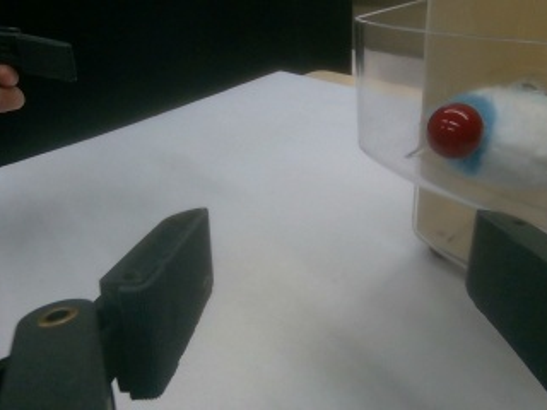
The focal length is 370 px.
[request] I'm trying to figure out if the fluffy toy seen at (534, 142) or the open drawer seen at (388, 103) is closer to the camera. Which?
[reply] fluffy toy
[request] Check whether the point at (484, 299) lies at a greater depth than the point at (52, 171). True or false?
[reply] false
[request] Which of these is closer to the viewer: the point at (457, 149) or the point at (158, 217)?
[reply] point at (457, 149)
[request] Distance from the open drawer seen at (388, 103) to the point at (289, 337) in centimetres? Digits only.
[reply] 14.9
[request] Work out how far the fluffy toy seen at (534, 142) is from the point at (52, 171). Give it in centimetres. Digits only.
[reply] 49.6
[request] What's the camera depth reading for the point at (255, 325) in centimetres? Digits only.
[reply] 23.5
